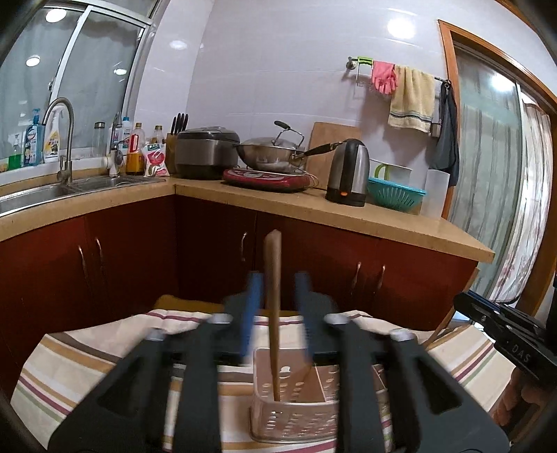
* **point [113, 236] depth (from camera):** 519 millimeters.
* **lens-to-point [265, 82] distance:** 1096 millimeters.
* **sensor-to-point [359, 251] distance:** 564 millimeters.
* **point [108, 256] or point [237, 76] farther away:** Point [237, 76].
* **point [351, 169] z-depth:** 666 millimeters.
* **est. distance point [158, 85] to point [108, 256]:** 1163 millimeters.
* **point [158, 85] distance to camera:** 1018 millimeters.
